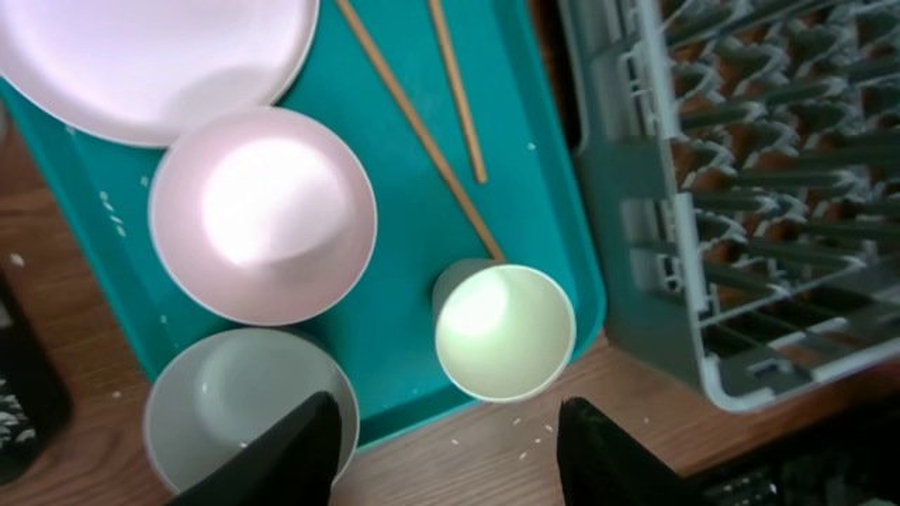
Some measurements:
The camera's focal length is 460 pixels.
Relative to my fingers, the white cup at (504,315) is on my right.
Right now, the teal tray at (373,332) is 0.231 m from the gripper tips.
In camera coordinates, the white cup at (504,315) has a depth of 0.282 m.
The grey dish rack at (736,153) sits 0.337 m from the gripper's fingertips.
Straight-line range from the fingertips to the pink bowl at (263,219): 0.235 m.
